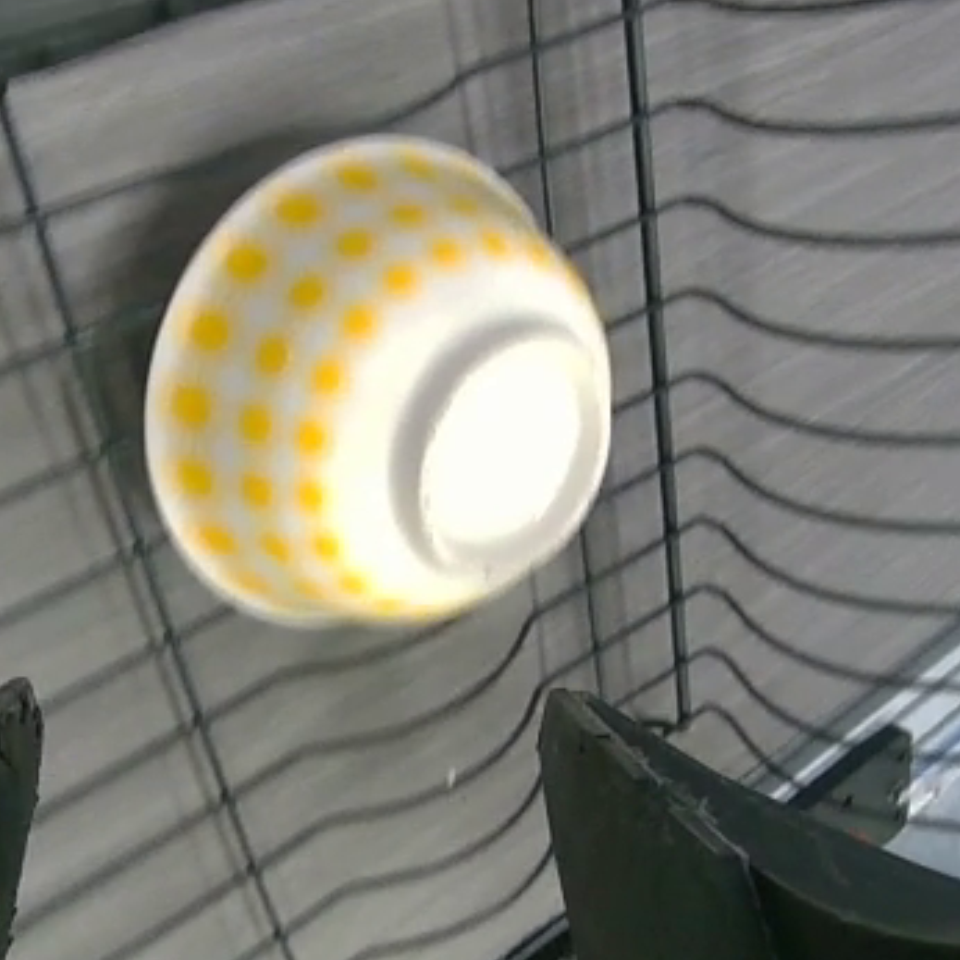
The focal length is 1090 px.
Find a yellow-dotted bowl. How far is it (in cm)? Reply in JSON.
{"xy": [381, 403], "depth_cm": 21.4}
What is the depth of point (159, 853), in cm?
31.3
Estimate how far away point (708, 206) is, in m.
0.344
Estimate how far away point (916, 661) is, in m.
0.523
